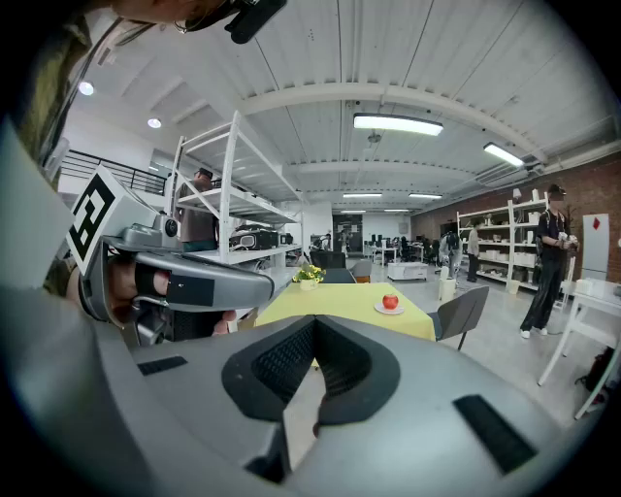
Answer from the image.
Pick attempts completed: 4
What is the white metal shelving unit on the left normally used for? It is used for storing things on its shelves.
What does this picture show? It shows a wide-angle view over a gripper towards a yellow-covered table in a busy workshop-like room with shelves and people.
Tell me the distance from the viewpoint to the small white plate @ (396,311). Report lengths in centimeters. 65 centimetres.
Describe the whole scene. A gripper points into a large, bright room with a white ceiling and long ceiling lights. Ahead is a table with a yellow cover, holding a red fruit on a plate and a pot of yellow flowers. Shelving units stand on both sides, and several people are standing around the room.
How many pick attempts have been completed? 4 pick attempts
